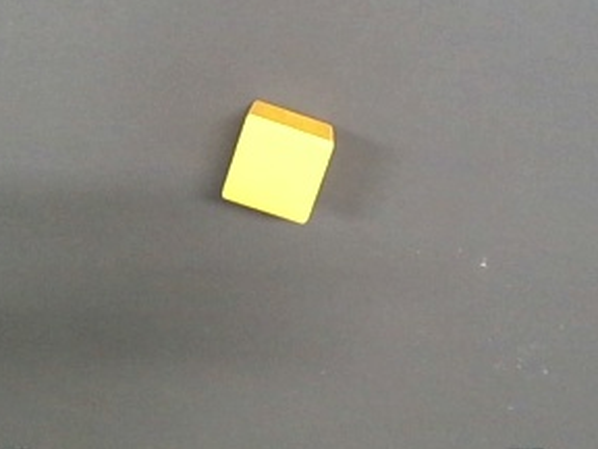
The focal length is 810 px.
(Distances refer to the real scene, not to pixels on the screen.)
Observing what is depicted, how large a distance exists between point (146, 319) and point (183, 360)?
0.123ft

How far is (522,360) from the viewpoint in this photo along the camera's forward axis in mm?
532

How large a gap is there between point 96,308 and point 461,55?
0.919 feet

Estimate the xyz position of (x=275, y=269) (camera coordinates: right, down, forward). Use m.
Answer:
(-0.015, 0.028, 0.515)

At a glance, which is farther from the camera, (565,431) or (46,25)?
(565,431)

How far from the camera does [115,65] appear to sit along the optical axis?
478mm

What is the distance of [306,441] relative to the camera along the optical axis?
1.810 ft

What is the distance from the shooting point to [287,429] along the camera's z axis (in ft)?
1.802

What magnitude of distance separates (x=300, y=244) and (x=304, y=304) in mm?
41

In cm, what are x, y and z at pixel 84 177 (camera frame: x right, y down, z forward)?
(-13.3, -2.9, 49.8)

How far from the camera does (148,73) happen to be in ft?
1.571

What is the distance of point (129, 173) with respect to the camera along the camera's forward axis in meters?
0.497

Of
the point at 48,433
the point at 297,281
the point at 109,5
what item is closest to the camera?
the point at 109,5

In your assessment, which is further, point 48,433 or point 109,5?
point 48,433

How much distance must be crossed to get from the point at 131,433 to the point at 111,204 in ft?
0.529

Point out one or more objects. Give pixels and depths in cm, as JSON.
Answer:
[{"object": "block", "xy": [279, 163], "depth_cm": 44.2}]

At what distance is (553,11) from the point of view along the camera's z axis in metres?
0.465

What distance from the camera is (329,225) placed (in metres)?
0.506
